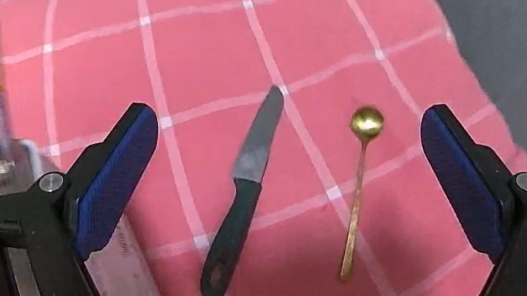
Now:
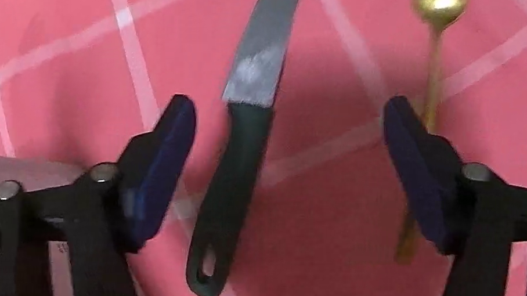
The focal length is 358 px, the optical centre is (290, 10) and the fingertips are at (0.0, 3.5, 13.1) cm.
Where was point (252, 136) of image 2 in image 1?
[247, 200]
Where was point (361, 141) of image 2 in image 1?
[315, 205]
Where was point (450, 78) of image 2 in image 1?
[371, 170]
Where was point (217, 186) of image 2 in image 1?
[225, 229]
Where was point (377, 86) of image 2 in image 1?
[325, 174]
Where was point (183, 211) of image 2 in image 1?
[200, 243]
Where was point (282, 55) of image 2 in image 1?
[267, 153]
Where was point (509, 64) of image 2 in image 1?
[411, 161]
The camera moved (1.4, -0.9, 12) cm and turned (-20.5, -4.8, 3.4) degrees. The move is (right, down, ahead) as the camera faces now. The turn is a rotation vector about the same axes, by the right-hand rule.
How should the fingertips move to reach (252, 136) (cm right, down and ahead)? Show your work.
Same point in image 1: (247, 200)
Lens distortion: too large to triangulate
Depth ≈ 15.6 cm
Right of the camera ≈ -1.7 cm
Down from the camera ≈ 5.8 cm
Offset = (right, down, depth) − fingertips = (-1.7, 5.8, 15.6) − (0.0, 3.5, 13.1) = (-1.7, 2.3, 2.5) cm
Between the fingers? no
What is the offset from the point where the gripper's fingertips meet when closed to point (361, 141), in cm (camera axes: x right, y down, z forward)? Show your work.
Same point in image 1: (315, 205)
Lens distortion: too large to triangulate
Depth ≈ 15.8 cm
Right of the camera ≈ 3.3 cm
Down from the camera ≈ 6.1 cm
Offset = (right, down, depth) − fingertips = (3.3, 6.1, 15.8) − (0.0, 3.5, 13.1) = (3.3, 2.6, 2.7) cm
Between the fingers? no
